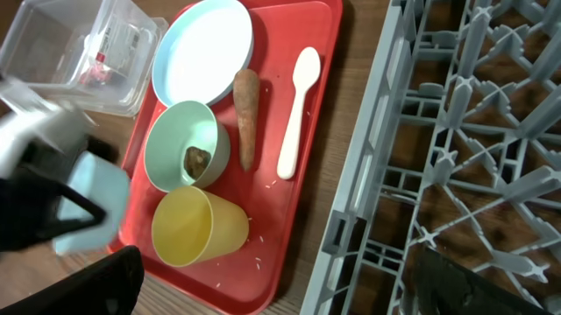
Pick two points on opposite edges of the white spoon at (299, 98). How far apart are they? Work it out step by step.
Actual size: about 15.9 cm
Endpoints: (279, 177), (313, 47)
Size in pixels = sqrt((313 - 279)^2 + (177 - 47)^2) = 134 px
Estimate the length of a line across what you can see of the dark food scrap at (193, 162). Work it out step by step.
Actual size: about 3.6 cm
Endpoints: (188, 174), (201, 149)
Size in pixels = sqrt((201 - 188)^2 + (174 - 149)^2) = 28 px
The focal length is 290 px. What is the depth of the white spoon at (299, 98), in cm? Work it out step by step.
Distance from the camera = focal length * actual size / size in pixels = 290 * 15.9 / 134 = 34.4 cm
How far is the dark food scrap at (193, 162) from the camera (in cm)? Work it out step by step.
Distance from the camera = focal length * actual size / size in pixels = 290 * 3.6 / 28 = 37.3 cm
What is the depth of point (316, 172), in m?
0.313
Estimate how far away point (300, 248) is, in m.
0.300
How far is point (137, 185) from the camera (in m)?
0.430
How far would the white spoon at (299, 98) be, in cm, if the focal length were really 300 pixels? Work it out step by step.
Distance from the camera = focal length * actual size / size in pixels = 300 * 15.9 / 134 = 35.6 cm
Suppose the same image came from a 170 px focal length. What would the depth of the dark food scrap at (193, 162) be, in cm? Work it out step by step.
Distance from the camera = focal length * actual size / size in pixels = 170 * 3.6 / 28 = 21.9 cm
